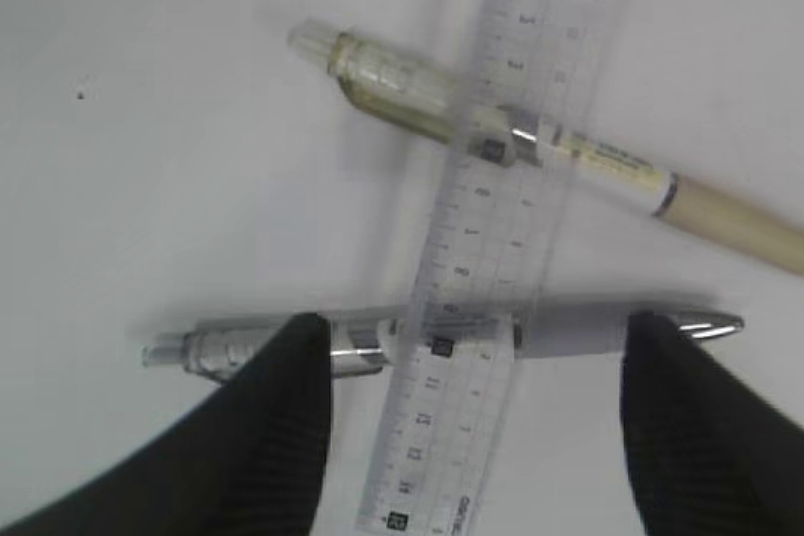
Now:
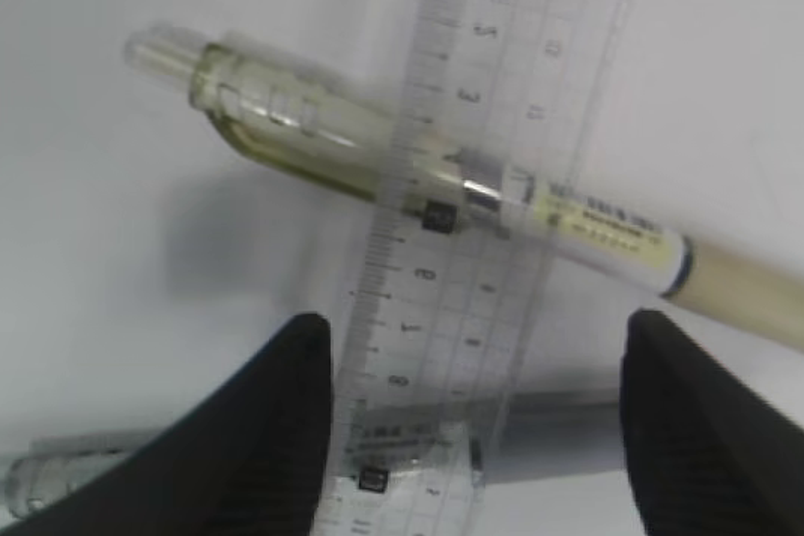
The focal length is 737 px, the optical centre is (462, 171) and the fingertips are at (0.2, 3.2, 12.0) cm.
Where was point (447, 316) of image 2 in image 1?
[498, 223]
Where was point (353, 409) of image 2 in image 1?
[430, 290]
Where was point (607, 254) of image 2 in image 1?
[613, 181]
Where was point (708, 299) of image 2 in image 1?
[688, 216]
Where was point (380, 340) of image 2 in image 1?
[450, 240]
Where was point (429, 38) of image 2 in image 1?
[488, 24]
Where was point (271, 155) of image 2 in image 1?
[379, 109]
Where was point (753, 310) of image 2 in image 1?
[722, 226]
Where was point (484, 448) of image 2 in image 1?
[524, 328]
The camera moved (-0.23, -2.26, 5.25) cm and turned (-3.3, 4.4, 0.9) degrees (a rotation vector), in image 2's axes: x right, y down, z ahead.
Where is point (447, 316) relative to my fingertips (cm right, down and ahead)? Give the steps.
Same point in image 1: (498, 223)
Lens distortion: small
Without the rotation = (498, 223) rotated by (3.3, -4.4, -0.9) degrees = (442, 180)
Parallax in y = 180 - 316 = -136 px
Pixels from centre = 180 - 171 = 9 px
Depth = (focal length * move down - pixels from centre * move ahead) / parallax = (737 * (-2.26) - 9 * 5.25) / (-136) = (-1665.62 - 47.25) / (-136) = -1712.87 / (-136) = 12.6 cm
Right of the camera = (x - centre x) * depth / focal length = (447 - 462) * 12.6 / 737 = -0.3 cm
Down from the camera = (y - centre y) * depth / focal length = (316 - 171) * 12.6 / 737 = 2.5 cm
From the fingertips = (right, down, depth) - fingertips = (-0.3, 2.5, 12.6) - (0.2, 3.2, 12.0) = (-0.5, -0.7, 0.6) cm
Is that point where the fingertips would close? maybe
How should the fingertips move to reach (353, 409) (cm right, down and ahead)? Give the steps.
Same point in image 1: (430, 290)
Lens distortion: small
Without the rotation = (430, 290) rotated by (3.3, -4.4, -0.9) degrees = (375, 248)
Parallax in y = 248 - 409 = -161 px
Pixels from centre = 248 - 171 = 77 px
Depth = (focal length * move down - pixels from centre * move ahead) / parallax = (737 * (-2.26) - 77 * 5.25) / (-161) = (-1665.62 - 404.25) / (-161) = -2069.87 / (-161) = 12.9 cm
Right of the camera = (x - centre x) * depth / focal length = (353 - 462) * 12.9 / 737 = -1.9 cm
Down from the camera = (y - centre y) * depth / focal length = (409 - 171) * 12.9 / 737 = 4.2 cm
From the fingertips = (right, down, depth) - fingertips = (-1.9, 4.2, 12.9) - (0.2, 3.2, 12.0) = (-2.1, 1.0, 0.9) cm
Is that point where the fingertips would close? maybe
